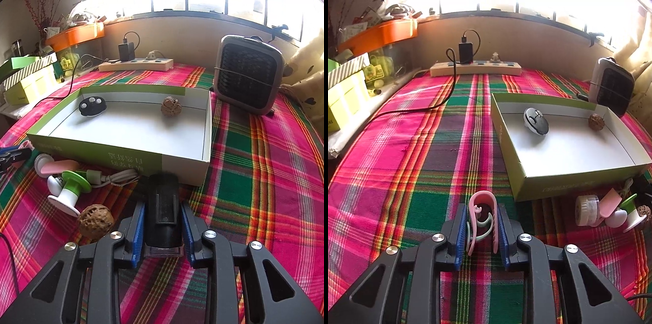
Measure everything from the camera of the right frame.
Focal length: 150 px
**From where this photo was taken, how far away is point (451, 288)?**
About 81 mm

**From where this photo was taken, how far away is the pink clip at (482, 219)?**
About 116 mm

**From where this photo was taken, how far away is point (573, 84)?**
About 407 mm

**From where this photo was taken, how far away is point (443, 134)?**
About 189 mm

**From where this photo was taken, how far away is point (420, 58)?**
About 450 mm

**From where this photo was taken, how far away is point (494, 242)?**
About 105 mm

